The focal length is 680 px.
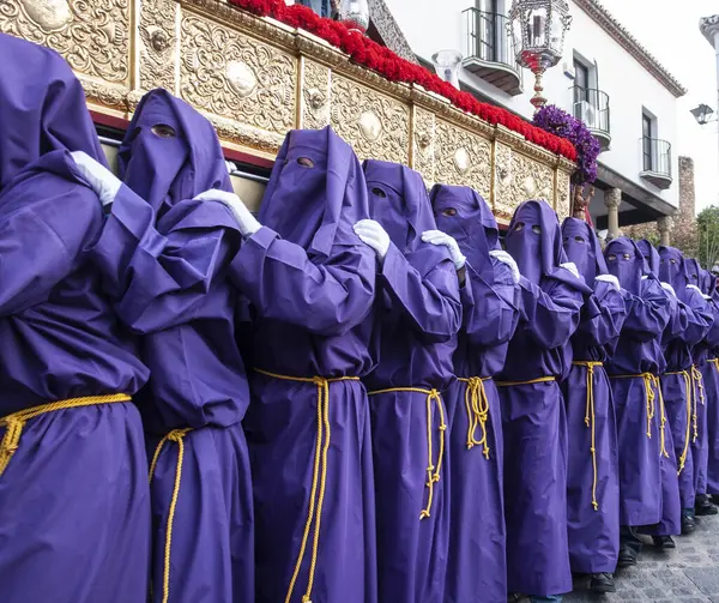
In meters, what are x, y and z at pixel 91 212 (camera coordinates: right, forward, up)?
(-0.79, 2.01, 0.26)

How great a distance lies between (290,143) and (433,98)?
1.99 metres

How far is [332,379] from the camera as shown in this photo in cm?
269

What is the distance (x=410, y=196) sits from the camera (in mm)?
3287

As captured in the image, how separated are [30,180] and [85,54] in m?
1.31

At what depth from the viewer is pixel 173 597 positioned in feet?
6.93

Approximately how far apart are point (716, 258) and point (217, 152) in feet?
45.7

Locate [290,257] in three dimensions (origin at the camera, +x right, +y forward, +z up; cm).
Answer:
(-25, 243, 16)

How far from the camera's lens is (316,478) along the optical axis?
2551 mm

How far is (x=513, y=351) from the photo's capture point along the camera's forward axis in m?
3.90

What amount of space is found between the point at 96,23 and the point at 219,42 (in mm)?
649

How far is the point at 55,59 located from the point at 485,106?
380cm

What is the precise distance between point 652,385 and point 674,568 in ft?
3.95

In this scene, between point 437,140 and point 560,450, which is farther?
point 437,140

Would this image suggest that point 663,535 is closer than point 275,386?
No

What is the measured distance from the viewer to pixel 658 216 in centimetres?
2019

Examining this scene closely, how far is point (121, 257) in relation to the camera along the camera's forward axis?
2.04 meters

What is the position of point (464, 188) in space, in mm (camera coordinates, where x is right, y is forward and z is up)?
(574, 3732, 616)

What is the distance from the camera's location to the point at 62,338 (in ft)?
6.45

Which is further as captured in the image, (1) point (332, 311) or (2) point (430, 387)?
(2) point (430, 387)

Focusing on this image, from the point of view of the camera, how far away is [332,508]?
2.55m

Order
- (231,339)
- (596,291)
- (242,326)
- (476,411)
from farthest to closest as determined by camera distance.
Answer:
(596,291), (476,411), (242,326), (231,339)

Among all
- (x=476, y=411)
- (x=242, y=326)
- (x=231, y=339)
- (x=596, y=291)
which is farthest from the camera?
(x=596, y=291)
